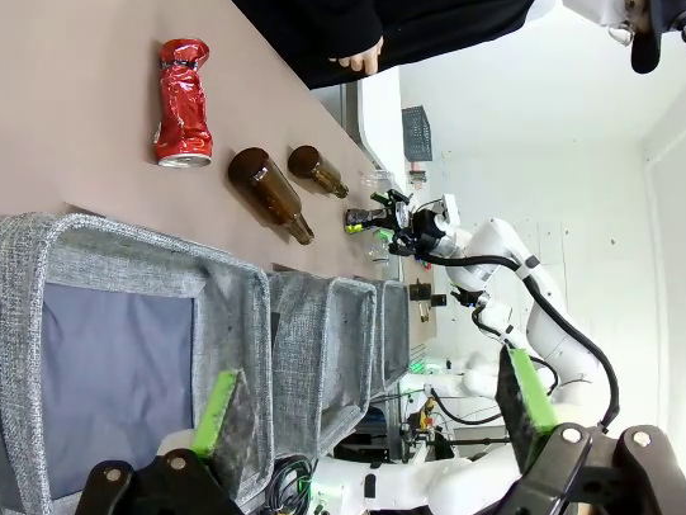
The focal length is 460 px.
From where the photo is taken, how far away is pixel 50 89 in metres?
0.279

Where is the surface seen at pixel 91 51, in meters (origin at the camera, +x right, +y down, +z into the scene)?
(-0.211, -0.170, 0.317)

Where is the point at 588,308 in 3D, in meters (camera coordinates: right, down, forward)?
(1.925, 0.411, 3.239)

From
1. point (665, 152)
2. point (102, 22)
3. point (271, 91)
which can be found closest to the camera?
point (102, 22)

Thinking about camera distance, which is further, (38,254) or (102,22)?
(102,22)

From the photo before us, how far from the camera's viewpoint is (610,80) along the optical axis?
243.9cm

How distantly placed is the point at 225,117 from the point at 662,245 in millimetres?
3433

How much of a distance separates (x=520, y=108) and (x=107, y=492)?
3395mm

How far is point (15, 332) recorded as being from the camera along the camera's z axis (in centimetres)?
20.7

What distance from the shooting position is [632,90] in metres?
2.485

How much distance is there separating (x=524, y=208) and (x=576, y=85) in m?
1.182

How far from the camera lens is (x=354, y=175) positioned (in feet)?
3.448

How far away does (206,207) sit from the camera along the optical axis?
48.6 centimetres

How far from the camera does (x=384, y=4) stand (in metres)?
0.599

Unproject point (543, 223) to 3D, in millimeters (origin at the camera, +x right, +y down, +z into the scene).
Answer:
(1610, -267, 3455)

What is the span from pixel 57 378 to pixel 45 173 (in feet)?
0.485

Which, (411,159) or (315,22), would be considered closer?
(315,22)

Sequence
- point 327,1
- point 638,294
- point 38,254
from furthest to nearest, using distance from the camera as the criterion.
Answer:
point 638,294 → point 327,1 → point 38,254

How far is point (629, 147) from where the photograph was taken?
3.183m

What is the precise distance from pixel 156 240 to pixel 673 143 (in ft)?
10.945

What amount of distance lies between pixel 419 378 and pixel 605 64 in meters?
2.151

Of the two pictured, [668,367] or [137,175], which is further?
[668,367]

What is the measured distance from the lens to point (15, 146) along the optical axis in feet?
0.831
